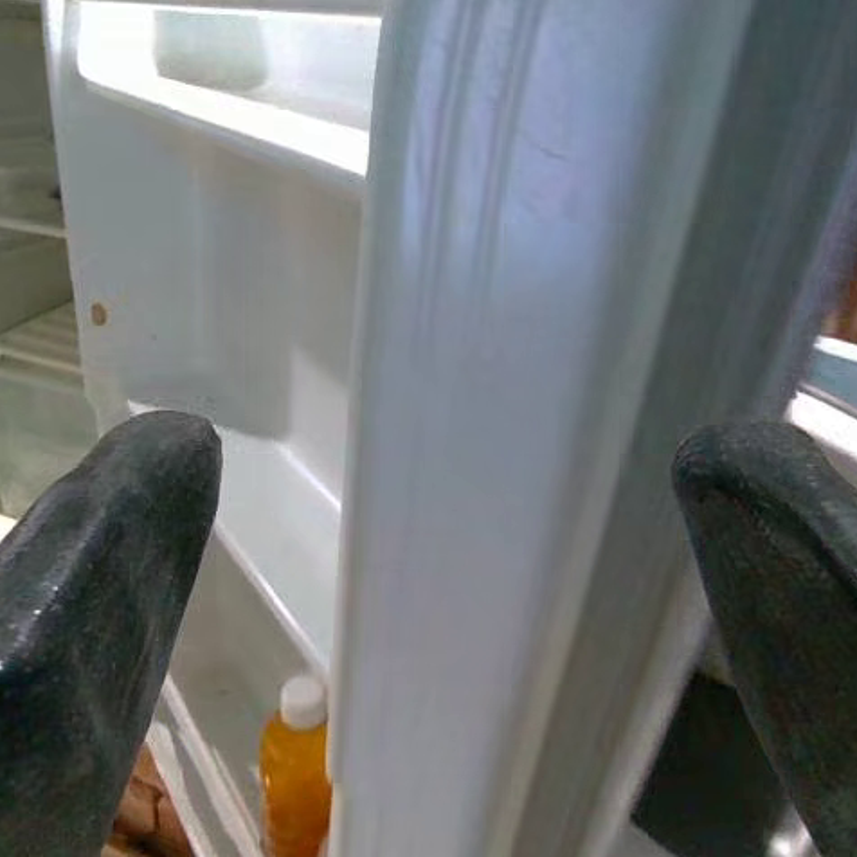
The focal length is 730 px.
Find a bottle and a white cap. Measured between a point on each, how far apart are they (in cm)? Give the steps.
Bottle: at (294, 780), depth ~ 47.1 cm
White cap: at (303, 694), depth ~ 45.6 cm
Offset in the image plane ~ 6.3 cm
Depth offset = 47.1 - 45.6 = 1.5 cm
Total distance = sqrt(offset in the image plane**2 + depth offset**2) = sqrt(6.3**2 + 1.5**2) = 6.5 cm
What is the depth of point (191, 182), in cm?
45.5
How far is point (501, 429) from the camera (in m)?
0.21
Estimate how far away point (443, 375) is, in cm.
19.7
